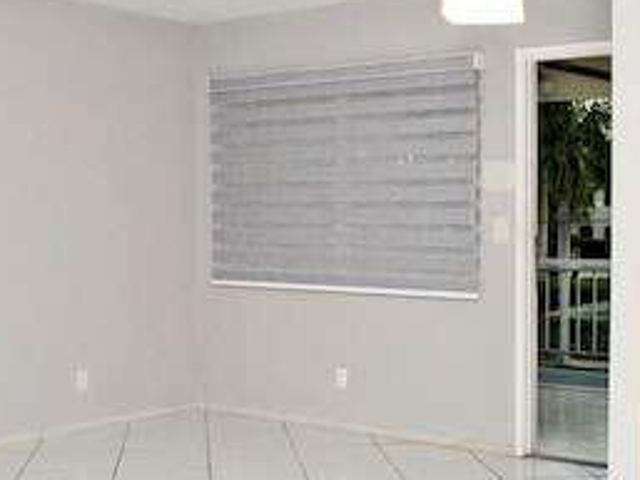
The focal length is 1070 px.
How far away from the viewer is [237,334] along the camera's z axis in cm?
651

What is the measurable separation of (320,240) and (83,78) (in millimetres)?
1602

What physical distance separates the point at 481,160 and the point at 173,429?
230cm

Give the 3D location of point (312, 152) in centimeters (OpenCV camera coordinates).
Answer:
(-4, -50, 613)

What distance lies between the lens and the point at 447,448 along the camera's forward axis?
5.58 metres

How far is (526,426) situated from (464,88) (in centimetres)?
178

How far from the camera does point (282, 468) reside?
16.8 ft

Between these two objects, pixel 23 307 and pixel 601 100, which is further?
pixel 601 100

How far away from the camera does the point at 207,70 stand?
663 centimetres

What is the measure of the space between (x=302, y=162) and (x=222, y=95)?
0.74m

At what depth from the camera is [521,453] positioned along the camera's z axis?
5.38 meters

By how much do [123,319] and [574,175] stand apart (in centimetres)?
314

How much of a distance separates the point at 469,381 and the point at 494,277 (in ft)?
1.87

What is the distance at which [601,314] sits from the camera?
24.4 ft

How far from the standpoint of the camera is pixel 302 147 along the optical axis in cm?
618

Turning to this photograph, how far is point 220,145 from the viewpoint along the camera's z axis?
6.58 meters

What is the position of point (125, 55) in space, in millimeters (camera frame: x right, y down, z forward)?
(-1125, -1071, 6270)

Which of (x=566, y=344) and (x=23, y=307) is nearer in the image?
(x=23, y=307)

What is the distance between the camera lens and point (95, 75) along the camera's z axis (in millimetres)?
6100

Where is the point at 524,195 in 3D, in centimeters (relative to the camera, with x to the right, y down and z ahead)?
(104, -23, 541)

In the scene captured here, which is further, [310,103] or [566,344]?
[566,344]
